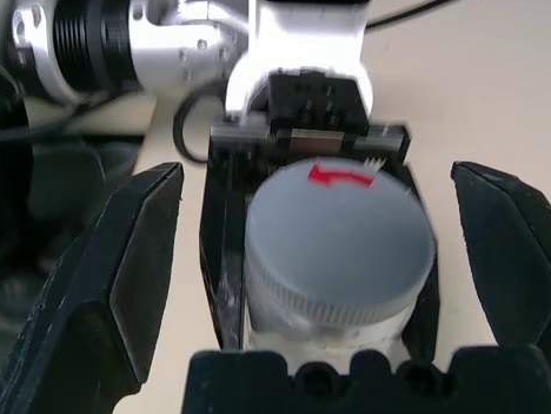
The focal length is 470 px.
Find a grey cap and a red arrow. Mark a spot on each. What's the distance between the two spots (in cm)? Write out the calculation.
Grey cap: pixel (339, 240), depth ≈ 12.2 cm
Red arrow: pixel (320, 176), depth ≈ 13.9 cm
Difference across the image ≈ 1.6 cm
Depth difference = 13.9 - 12.2 = 1.7 cm
Total distance = sqrt(difference across the image^2 + depth difference^2) = sqrt(1.6^2 + 1.7^2) = 2.3 cm
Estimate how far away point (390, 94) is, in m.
0.469
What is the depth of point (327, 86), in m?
0.186
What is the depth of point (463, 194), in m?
0.119
